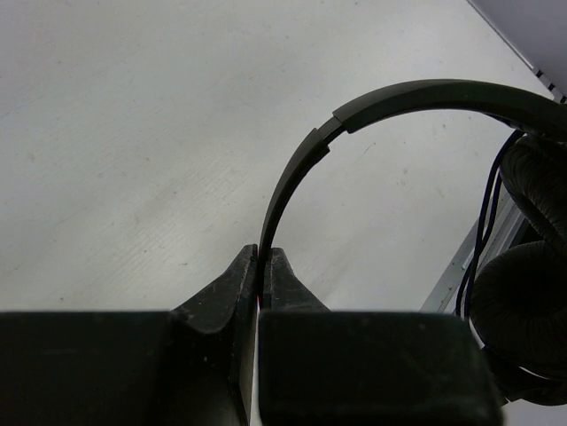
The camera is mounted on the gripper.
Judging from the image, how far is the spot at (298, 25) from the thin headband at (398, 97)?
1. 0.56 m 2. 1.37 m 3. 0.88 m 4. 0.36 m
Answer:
4. 0.36 m
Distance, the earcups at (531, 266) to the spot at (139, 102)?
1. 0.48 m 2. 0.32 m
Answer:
2. 0.32 m
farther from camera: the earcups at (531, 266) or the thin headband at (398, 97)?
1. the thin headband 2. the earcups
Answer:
2. the earcups
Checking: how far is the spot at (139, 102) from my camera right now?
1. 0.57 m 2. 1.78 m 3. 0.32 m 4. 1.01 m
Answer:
3. 0.32 m
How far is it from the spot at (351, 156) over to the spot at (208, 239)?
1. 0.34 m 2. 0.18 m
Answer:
2. 0.18 m
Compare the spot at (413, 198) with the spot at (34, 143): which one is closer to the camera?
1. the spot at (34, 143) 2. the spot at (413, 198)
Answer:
1. the spot at (34, 143)
